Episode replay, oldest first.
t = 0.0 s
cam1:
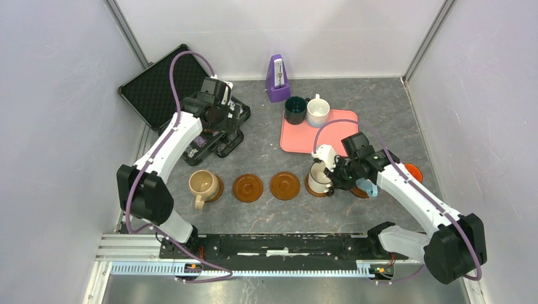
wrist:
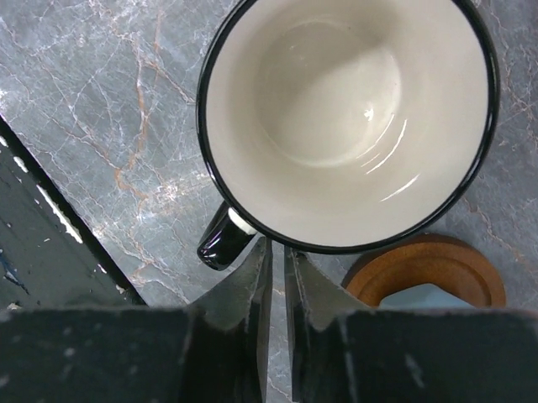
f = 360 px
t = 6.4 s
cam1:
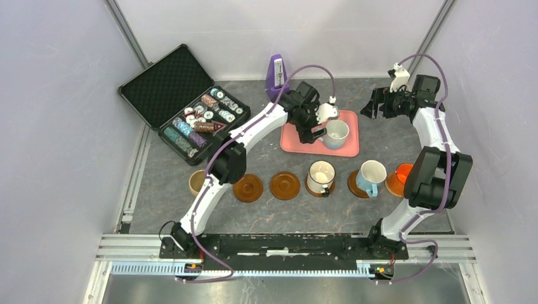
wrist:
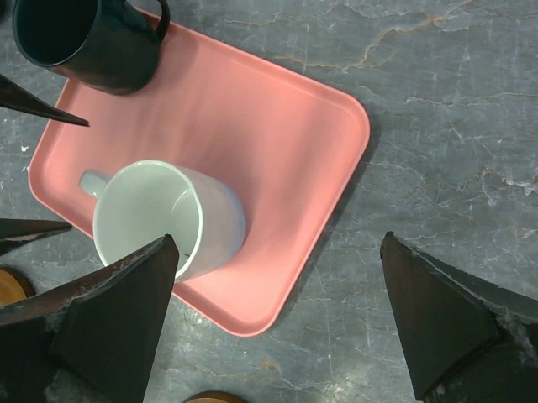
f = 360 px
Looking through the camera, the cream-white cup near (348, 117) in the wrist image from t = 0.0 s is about 7.2 inches away.
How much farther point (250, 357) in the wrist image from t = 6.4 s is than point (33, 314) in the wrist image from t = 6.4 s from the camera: 9.5 inches.
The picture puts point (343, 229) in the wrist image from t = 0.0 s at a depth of 4.9 inches.
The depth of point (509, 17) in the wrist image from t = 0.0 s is 7.2 inches.
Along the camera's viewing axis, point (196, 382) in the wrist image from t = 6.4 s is 12.9 inches out.
